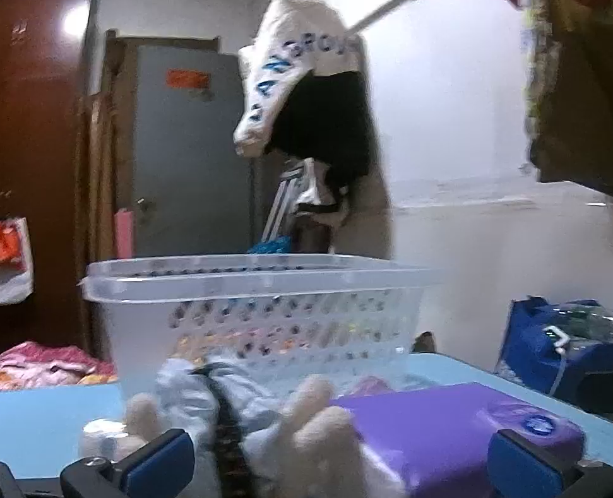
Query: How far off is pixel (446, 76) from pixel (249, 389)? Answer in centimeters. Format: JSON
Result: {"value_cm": 122}
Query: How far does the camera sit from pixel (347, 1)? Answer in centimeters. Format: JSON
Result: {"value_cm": 173}
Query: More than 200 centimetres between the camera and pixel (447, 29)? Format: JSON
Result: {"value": false}
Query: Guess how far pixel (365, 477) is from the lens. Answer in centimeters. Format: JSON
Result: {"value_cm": 19}
